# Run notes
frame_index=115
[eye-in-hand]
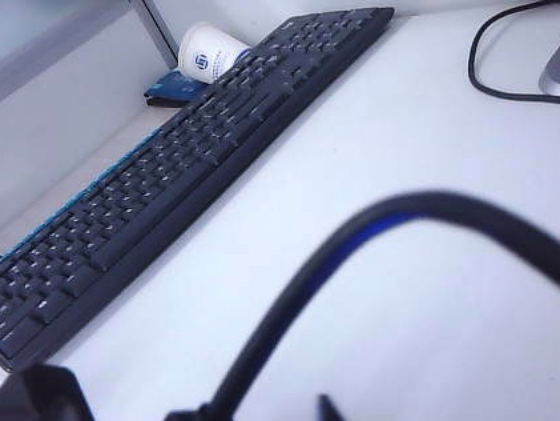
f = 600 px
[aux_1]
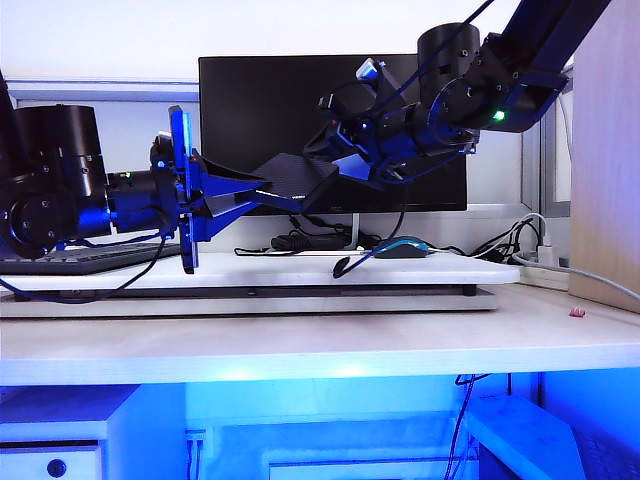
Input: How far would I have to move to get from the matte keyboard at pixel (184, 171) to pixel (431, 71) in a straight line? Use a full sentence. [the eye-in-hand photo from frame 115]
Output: The distance separating the matte keyboard at pixel (184, 171) and pixel (431, 71) is roughly 210 mm.
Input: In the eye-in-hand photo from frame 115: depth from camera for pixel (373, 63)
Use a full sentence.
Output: Relative to the camera, pixel (373, 63) sits at a depth of 531 mm.
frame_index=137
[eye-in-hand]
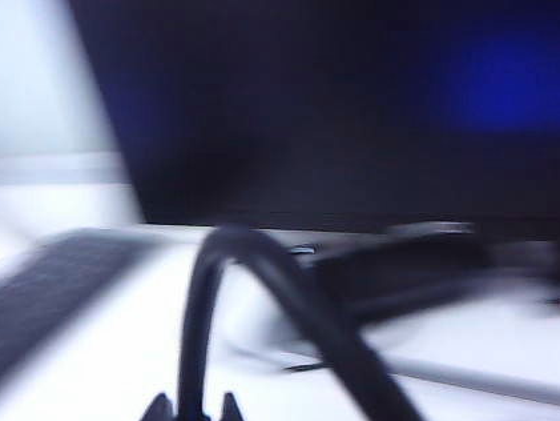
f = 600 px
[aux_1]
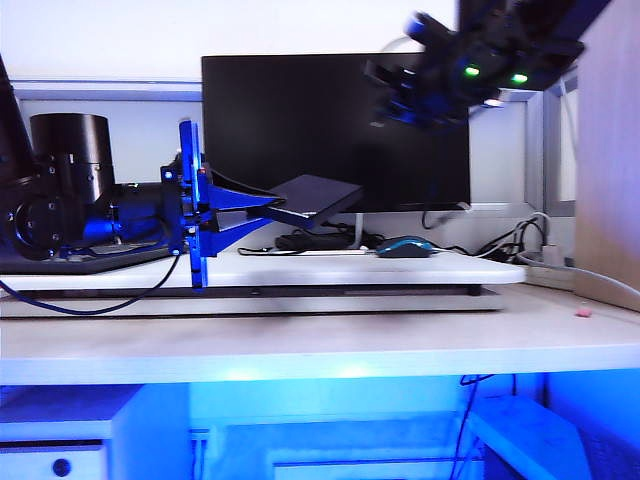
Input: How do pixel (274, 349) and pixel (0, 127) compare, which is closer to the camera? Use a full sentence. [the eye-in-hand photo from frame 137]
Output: Checking pixel (274, 349) against pixel (0, 127), the one with less depth is pixel (274, 349).
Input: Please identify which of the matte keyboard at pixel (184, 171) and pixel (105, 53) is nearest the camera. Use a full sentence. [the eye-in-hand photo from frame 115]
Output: Of the matte keyboard at pixel (184, 171) and pixel (105, 53), the camera is closer to the matte keyboard at pixel (184, 171).
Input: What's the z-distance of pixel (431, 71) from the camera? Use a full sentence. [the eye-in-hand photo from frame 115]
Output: Measured from the camera, pixel (431, 71) is 476 mm away.
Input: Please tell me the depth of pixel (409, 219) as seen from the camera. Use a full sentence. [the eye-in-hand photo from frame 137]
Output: The image puts pixel (409, 219) at a depth of 396 mm.
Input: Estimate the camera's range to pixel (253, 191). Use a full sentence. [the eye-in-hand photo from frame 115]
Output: The estimated depth of pixel (253, 191) from the camera is 448 mm.
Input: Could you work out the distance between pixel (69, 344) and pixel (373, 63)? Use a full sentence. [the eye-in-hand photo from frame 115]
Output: In the real scene, pixel (69, 344) and pixel (373, 63) are separated by 336 mm, point to point.
